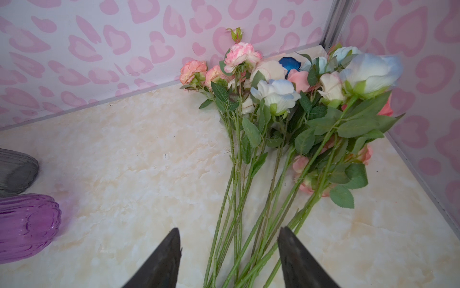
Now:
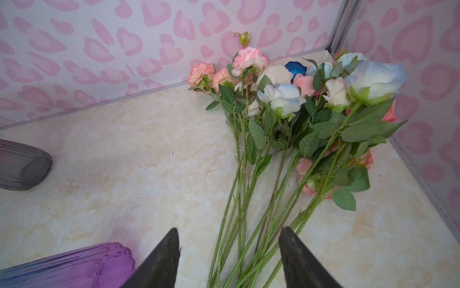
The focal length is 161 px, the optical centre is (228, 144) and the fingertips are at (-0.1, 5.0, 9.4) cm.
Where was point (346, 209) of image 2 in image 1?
[344, 207]
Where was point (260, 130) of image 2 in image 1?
[254, 128]
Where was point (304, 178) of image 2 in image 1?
[301, 176]
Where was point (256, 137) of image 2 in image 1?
[251, 135]
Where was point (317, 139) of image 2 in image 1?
[313, 135]
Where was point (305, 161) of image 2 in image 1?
[301, 159]
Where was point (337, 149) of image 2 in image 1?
[334, 145]
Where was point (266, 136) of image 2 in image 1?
[261, 134]
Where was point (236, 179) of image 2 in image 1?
[231, 179]
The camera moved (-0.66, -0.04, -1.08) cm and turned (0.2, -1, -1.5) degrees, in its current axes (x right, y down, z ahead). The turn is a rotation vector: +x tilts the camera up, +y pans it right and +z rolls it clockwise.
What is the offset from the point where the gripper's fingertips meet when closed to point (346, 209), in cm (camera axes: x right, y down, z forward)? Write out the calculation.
Match in image 1: (344, 207)
Lens distortion: small
With the camera's turn undone = (344, 207) rotated by (-0.2, 1, 1.5) degrees = (347, 212)
Parallax in y = 212 − 209 = 3 px, too small to triangulate
Estimated depth ≈ 25.9 cm
Right of the camera ≈ 19.0 cm
Down from the camera ≈ 9.8 cm
From the fingertips = (right, down, depth) − fingertips = (19.0, 9.8, 25.9) − (-0.1, 5.0, 9.4) = (19.1, 4.8, 16.5) cm
Would closing now pinch that exact spot? no
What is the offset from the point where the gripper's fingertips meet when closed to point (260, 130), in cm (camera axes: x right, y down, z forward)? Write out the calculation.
Match in image 1: (254, 128)
Lens distortion: small
With the camera's turn undone = (254, 128) rotated by (-0.2, 1, 1.5) degrees = (257, 129)
Parallax in x = 257 − 260 = -3 px, too small to triangulate
Estimated depth ≈ 28.3 cm
Right of the camera ≈ 5.6 cm
Down from the camera ≈ -2.2 cm
From the fingertips = (right, down, depth) − fingertips = (5.6, -2.2, 28.3) − (-0.1, 5.0, 9.4) = (5.7, -7.2, 18.9) cm
Would closing now pinch that exact spot? no
